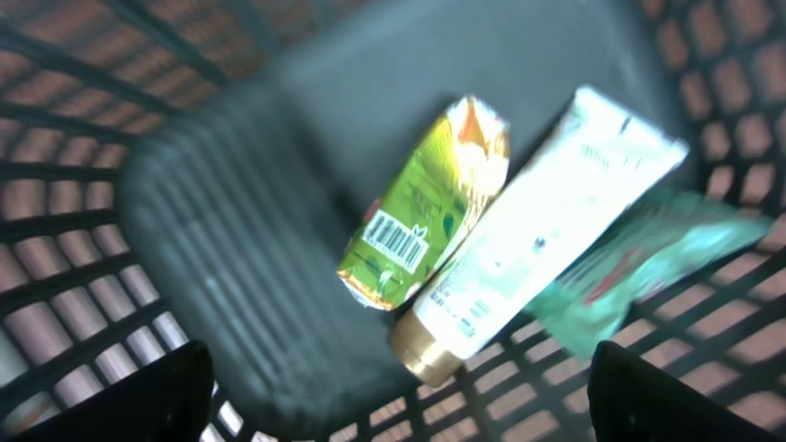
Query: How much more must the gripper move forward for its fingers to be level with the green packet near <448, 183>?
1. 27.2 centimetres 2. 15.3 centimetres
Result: 2
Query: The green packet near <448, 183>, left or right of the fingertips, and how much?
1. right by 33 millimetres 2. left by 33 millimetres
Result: 1
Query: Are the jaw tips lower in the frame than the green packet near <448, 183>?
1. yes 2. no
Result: 1
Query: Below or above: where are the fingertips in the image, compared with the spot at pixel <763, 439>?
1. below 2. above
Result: 2
